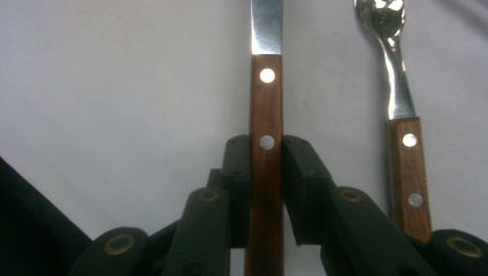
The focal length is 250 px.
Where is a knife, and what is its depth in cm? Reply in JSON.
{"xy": [265, 132], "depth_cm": 8.6}
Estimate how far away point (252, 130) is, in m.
0.09
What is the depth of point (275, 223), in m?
0.08
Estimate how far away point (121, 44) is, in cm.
13.8
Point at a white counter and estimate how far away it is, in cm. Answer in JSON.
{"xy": [114, 86], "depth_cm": 13.6}
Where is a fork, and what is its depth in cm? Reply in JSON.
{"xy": [402, 132], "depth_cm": 11.4}
